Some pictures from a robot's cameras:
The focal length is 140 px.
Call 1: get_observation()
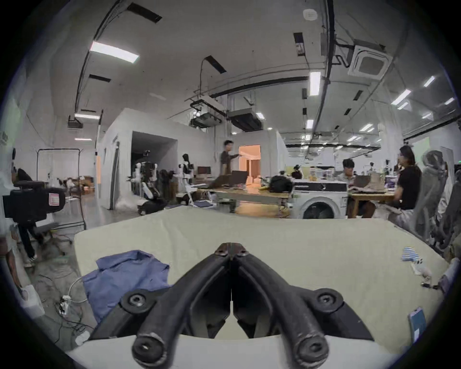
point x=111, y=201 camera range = 9.2 ft
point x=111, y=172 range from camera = 9.4 ft
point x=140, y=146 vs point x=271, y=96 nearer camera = Point x=140, y=146
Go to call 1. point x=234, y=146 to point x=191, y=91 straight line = 12.0 ft
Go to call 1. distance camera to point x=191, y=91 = 18.8 ft
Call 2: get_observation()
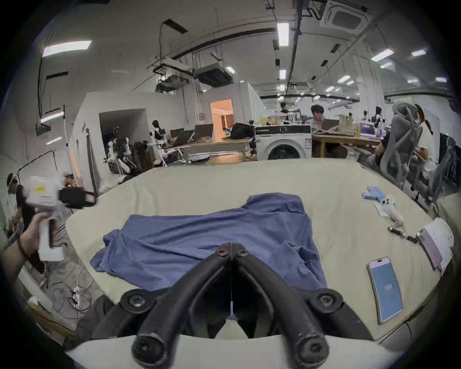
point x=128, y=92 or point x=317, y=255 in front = Point x=317, y=255
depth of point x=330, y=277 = 0.6 ft
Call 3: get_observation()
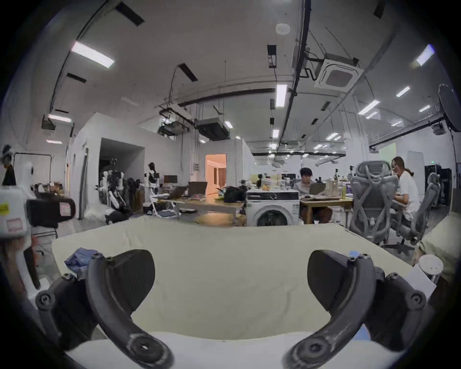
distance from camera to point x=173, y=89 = 16.2 ft
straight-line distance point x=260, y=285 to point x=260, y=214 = 3.5 ft
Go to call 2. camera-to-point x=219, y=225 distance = 1.2 ft
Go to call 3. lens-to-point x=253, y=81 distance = 14.9 ft
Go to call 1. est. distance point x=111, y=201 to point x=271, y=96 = 27.2 ft
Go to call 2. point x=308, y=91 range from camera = 20.6 ft
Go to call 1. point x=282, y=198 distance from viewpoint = 3.7 ft
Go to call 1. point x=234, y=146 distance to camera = 22.2 ft
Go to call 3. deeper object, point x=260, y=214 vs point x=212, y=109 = Point x=212, y=109
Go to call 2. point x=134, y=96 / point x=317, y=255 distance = 19.2 ft
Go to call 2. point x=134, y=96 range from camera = 11.2 ft
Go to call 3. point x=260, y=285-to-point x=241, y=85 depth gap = 14.6 ft
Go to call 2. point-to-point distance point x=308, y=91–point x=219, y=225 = 31.7 ft
